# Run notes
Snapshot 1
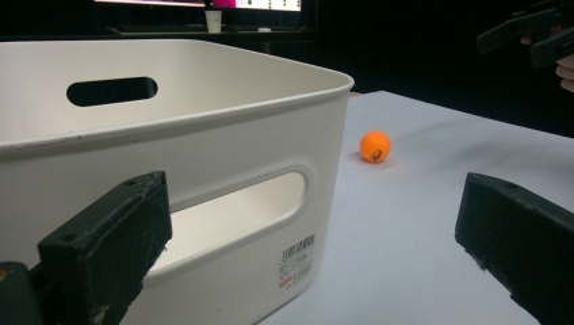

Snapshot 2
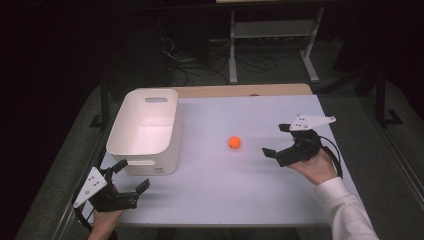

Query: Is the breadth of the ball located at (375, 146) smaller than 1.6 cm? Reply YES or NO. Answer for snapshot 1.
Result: NO
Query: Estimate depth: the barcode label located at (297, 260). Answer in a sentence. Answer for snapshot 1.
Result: Measured from the camera, the barcode label located at (297, 260) is 19.4 cm away.
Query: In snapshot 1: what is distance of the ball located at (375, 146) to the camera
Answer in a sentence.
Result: The ball located at (375, 146) appears at a camera distance of 38.8 cm.
